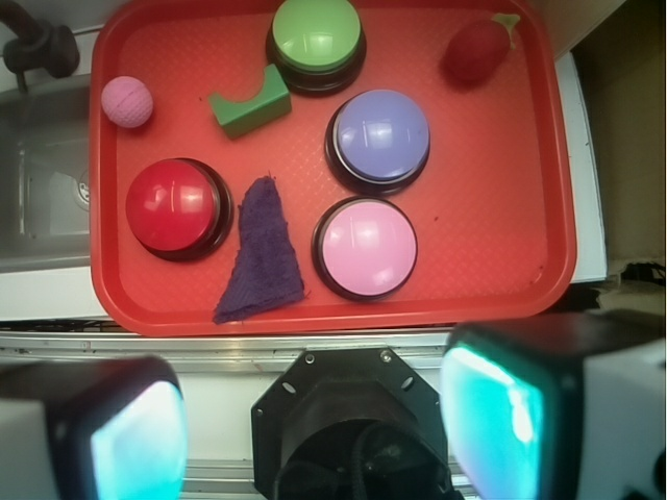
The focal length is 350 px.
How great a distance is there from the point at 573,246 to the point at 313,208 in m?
0.22

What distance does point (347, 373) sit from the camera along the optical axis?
26.5cm

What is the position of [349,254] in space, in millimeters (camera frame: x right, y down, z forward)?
(25, 0, 260)

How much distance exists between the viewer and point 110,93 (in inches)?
10.28

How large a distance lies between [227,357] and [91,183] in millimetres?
184

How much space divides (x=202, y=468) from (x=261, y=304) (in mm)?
147

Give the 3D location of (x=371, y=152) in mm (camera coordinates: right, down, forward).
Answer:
(42, -79, 263)

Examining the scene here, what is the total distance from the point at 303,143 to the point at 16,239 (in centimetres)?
27.0

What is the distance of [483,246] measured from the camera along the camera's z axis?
11.53 inches

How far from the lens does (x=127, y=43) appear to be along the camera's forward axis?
29.5 cm

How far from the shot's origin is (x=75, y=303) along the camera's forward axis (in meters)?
0.28

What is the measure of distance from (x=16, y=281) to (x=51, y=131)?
0.453 feet

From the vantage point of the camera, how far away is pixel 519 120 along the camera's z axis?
299mm

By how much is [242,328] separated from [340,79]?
0.22 m

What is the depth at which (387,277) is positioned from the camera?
0.26 m

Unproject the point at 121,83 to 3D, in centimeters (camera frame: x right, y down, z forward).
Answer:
(-15.6, -13.6, 26.2)

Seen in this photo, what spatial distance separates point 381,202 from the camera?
26.3 cm

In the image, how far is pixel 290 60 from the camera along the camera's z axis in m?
0.27
